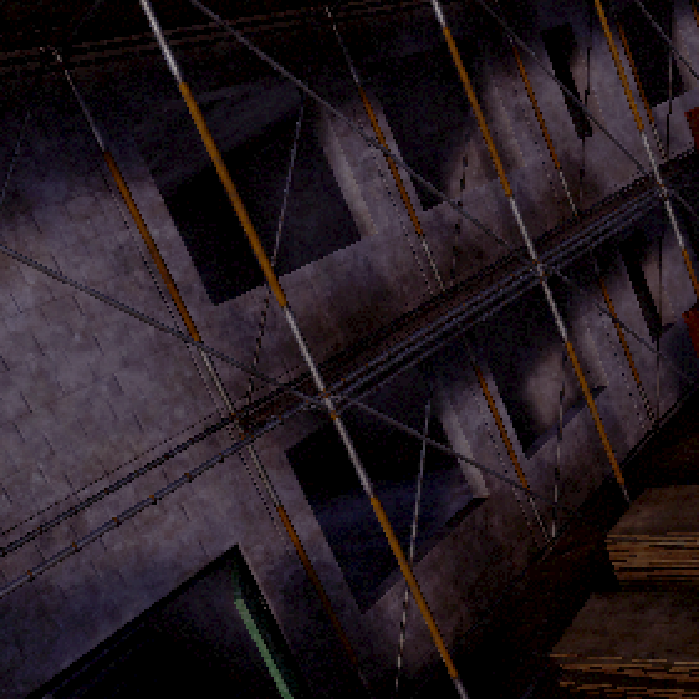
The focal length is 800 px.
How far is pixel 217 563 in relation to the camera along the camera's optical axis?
8137 mm

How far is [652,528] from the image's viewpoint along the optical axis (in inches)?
354

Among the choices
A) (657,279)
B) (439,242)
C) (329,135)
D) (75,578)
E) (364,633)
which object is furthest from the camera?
(657,279)

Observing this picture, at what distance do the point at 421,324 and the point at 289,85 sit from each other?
585 cm

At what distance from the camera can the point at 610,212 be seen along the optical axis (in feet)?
40.0

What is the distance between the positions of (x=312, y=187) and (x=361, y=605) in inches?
403

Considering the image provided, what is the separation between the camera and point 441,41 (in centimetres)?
1268

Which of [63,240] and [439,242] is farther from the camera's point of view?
[439,242]

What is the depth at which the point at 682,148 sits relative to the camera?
58.4 feet

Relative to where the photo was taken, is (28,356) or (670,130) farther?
(670,130)

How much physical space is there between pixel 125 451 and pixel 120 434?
177 mm

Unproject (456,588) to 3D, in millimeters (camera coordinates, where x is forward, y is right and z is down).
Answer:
(10384, 1427, 3234)

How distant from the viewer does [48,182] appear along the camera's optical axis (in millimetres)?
7858

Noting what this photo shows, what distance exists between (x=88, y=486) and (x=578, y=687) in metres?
5.44

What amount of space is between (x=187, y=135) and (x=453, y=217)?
183 inches

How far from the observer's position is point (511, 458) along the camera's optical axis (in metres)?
11.4

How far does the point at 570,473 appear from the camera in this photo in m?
12.6

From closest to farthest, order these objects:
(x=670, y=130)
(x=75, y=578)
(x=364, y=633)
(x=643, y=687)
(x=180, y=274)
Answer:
(x=75, y=578) < (x=643, y=687) < (x=180, y=274) < (x=364, y=633) < (x=670, y=130)

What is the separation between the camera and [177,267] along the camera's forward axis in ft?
28.3

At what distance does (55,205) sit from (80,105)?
1009 mm

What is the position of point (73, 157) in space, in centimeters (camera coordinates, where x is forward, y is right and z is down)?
(809, -274, -185)

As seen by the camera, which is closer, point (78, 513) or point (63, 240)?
point (78, 513)

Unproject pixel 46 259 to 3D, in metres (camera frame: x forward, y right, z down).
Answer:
(7.66, -2.88, -0.81)
